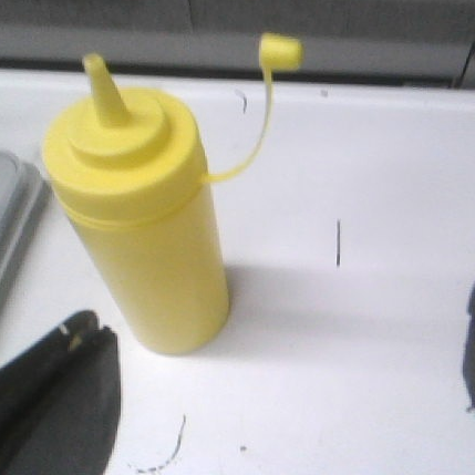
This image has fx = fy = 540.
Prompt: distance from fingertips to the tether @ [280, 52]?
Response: roughly 8.9 centimetres

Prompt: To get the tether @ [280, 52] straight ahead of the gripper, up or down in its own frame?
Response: up

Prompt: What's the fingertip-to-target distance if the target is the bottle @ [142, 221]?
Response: roughly 11.2 centimetres

